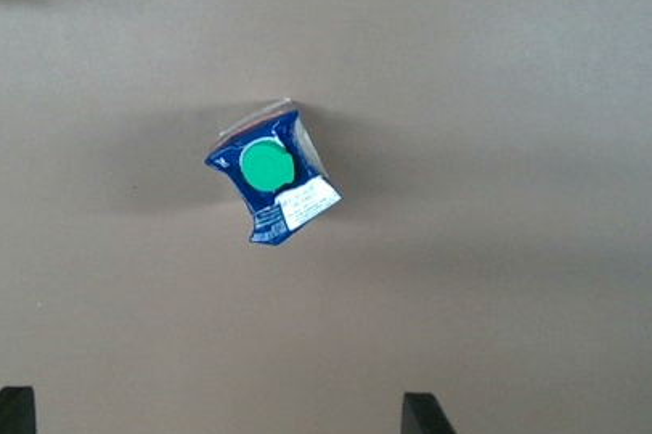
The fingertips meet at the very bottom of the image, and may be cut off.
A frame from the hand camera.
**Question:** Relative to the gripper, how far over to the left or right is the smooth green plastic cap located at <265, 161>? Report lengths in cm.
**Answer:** 1.4 to the right

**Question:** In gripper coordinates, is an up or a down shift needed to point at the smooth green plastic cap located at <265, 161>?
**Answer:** up

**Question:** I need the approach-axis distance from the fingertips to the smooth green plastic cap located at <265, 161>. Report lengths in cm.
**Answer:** 23.7

